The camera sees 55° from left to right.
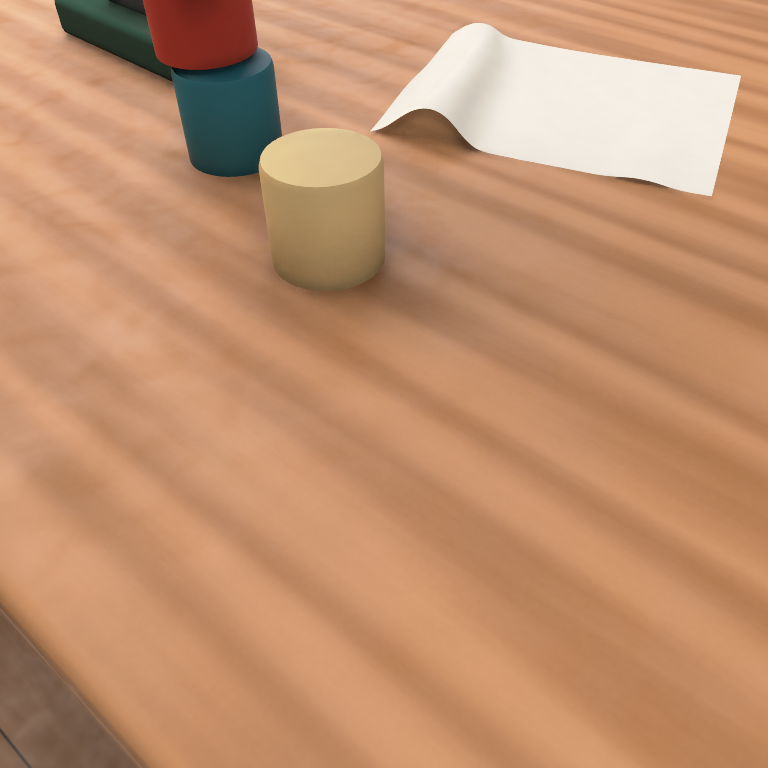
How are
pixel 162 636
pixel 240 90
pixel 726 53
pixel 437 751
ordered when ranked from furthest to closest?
pixel 726 53 → pixel 240 90 → pixel 162 636 → pixel 437 751

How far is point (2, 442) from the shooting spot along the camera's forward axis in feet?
0.86

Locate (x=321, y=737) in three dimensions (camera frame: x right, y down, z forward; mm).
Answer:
(-16, 91, 189)

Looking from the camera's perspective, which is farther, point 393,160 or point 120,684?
point 393,160

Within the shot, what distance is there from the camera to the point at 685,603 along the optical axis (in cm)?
21.4

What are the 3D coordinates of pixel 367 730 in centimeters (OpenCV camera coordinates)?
(-0.4, 9.0, 19.1)

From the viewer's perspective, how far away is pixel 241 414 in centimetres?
27.0

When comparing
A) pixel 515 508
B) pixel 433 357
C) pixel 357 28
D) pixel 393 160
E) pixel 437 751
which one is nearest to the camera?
pixel 437 751

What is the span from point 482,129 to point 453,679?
0.32m

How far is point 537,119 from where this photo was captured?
0.43 meters

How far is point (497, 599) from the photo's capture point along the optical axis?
0.22 meters

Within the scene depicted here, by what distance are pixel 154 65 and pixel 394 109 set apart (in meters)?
0.16

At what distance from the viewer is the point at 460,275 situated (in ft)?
1.07

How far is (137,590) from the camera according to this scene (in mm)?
220

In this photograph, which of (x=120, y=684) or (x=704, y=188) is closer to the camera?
(x=120, y=684)

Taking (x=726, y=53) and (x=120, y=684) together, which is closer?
(x=120, y=684)

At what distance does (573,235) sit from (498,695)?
224mm

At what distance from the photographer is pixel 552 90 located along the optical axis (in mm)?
460

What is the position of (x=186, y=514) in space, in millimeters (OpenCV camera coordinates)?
(-64, 42, 239)

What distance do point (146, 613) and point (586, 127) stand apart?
1.160 ft

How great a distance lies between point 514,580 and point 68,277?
237mm

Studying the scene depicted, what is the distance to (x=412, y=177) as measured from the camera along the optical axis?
38.9 centimetres

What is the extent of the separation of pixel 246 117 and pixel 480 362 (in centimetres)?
18.6
